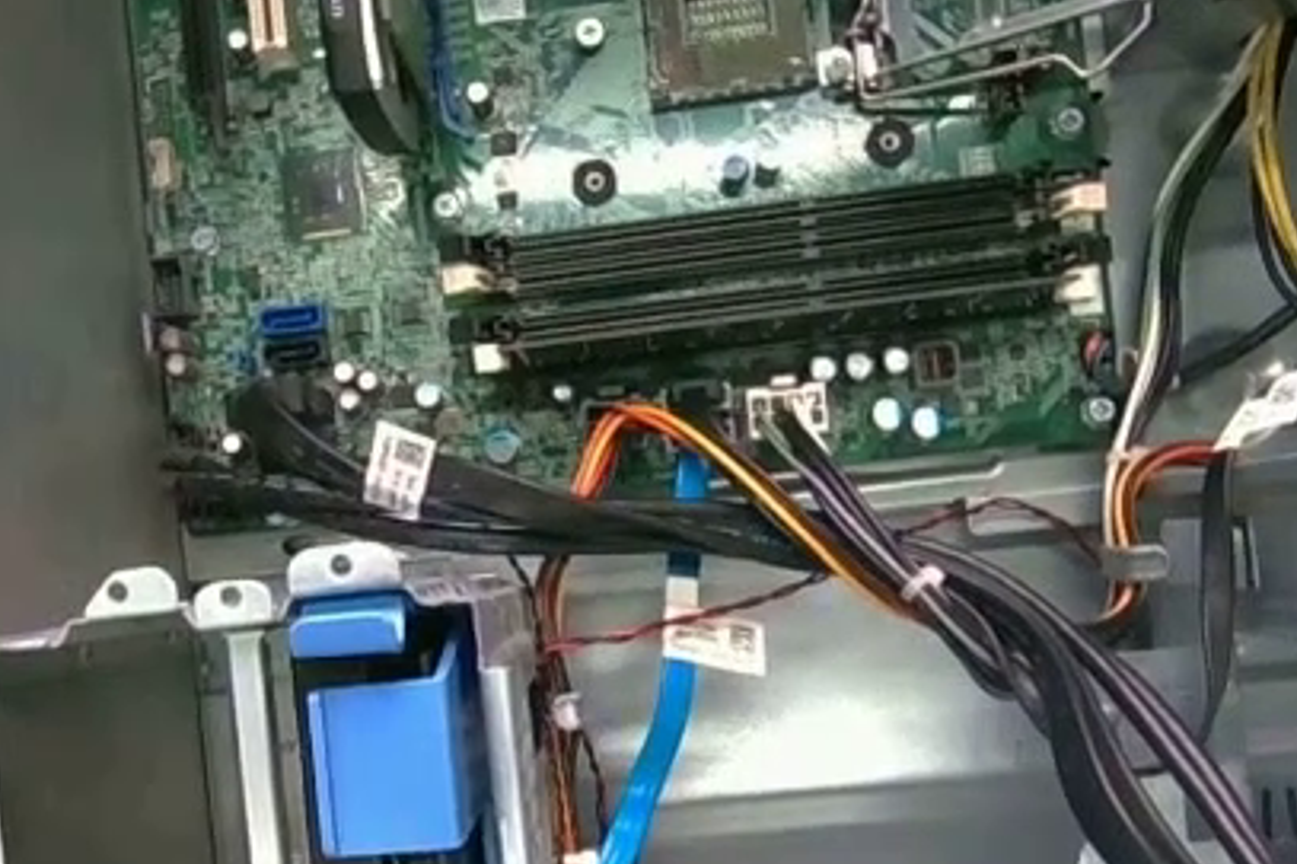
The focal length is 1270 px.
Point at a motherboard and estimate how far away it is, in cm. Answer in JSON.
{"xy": [517, 138], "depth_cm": 33.2}
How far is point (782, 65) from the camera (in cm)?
32.1
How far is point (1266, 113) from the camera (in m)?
0.289
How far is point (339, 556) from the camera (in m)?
0.193
